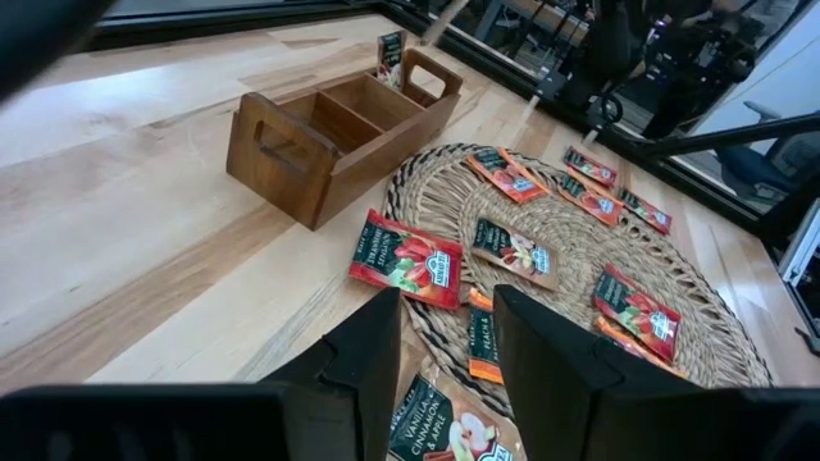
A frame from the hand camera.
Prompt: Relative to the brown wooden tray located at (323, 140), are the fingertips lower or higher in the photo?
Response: Lower

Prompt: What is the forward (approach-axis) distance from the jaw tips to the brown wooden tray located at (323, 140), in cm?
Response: Roughly 15.6 centimeters

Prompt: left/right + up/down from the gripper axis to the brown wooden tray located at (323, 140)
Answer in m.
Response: 0.064 meters to the left, 0.023 meters up

